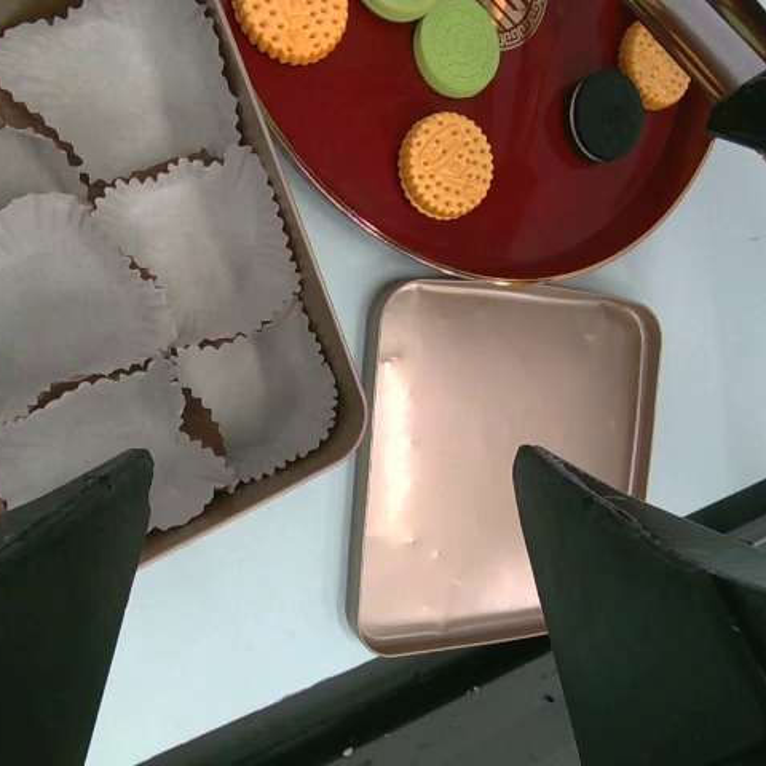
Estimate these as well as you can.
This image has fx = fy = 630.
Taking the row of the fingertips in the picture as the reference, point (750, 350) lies above it.
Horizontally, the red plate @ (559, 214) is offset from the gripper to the right.
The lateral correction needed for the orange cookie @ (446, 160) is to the right.
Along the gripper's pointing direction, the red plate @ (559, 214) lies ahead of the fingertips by 0.198 m.
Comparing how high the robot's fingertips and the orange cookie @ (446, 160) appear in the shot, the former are lower.
